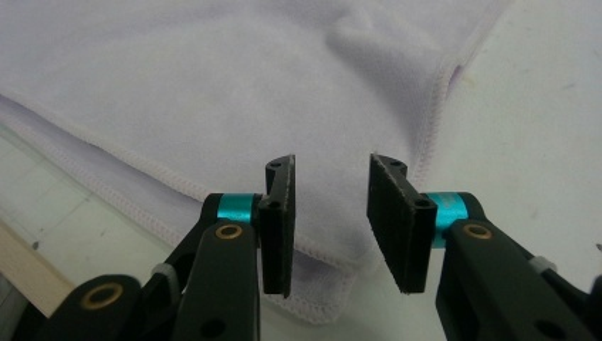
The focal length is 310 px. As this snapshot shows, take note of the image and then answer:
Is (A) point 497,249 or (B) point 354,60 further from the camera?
(B) point 354,60

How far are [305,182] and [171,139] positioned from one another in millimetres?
76

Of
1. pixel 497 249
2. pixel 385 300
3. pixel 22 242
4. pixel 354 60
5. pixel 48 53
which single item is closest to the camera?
pixel 497 249

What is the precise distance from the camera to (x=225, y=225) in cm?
7.1

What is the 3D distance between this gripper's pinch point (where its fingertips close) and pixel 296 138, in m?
0.045

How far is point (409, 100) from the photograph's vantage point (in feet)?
0.533

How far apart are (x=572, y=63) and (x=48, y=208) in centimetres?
29.3

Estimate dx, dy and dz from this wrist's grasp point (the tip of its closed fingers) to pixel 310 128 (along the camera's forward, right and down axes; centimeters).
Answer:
(4.1, -0.4, -2.7)

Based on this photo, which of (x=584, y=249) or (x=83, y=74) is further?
(x=83, y=74)

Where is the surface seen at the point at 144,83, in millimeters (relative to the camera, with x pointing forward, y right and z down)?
(180, -92, -51)

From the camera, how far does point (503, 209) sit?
0.432 ft

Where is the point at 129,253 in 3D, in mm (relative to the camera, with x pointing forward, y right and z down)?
(127, -70, 34)

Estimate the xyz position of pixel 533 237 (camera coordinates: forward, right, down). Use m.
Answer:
(0.124, 0.094, 0.028)

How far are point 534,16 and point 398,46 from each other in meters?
0.116

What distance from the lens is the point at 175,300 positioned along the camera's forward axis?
63 mm

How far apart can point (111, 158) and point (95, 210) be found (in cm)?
2.9

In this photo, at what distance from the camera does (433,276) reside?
0.320ft

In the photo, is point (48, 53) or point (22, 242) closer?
point (22, 242)

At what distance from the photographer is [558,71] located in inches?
7.09

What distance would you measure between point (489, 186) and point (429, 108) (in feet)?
0.155

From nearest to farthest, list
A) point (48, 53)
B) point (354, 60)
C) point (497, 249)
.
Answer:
point (497, 249)
point (354, 60)
point (48, 53)

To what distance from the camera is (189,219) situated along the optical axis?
0.123 m

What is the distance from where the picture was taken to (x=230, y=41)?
196 millimetres

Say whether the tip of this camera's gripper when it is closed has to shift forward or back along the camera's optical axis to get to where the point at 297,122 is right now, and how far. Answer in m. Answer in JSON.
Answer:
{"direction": "forward", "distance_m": 0.045}

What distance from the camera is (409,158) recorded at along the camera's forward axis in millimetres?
146

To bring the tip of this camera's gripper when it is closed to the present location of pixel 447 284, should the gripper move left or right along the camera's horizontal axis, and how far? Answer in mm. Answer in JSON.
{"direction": "right", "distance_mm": 23}

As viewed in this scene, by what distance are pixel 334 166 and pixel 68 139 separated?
0.139 meters
